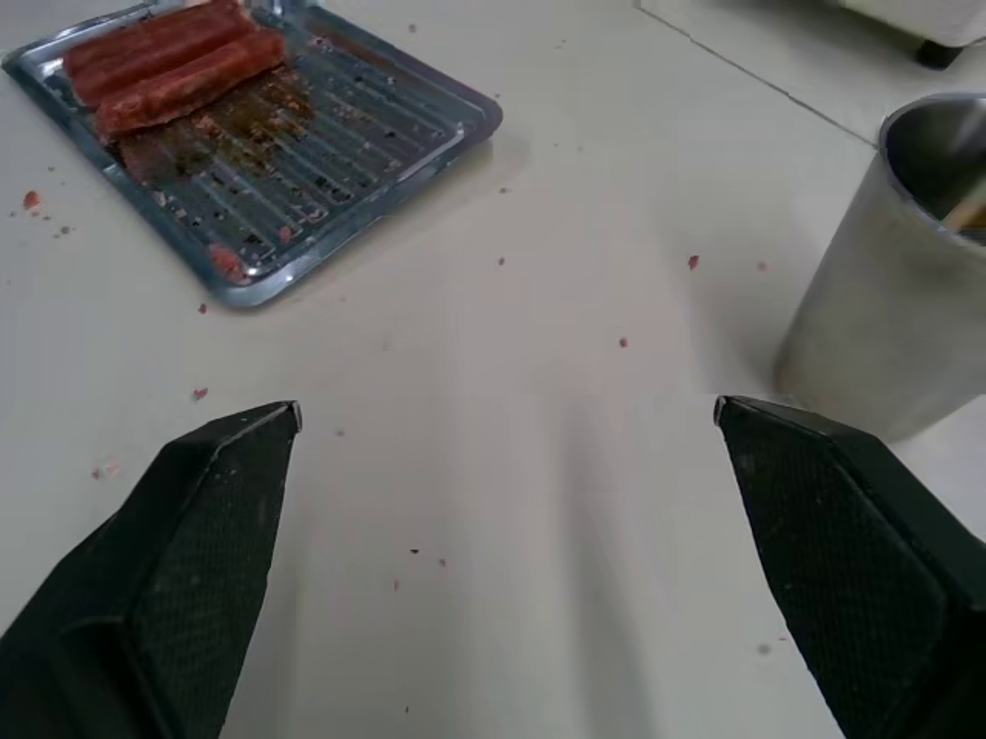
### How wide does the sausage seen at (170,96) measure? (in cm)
1.9 cm

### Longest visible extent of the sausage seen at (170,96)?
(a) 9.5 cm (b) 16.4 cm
a

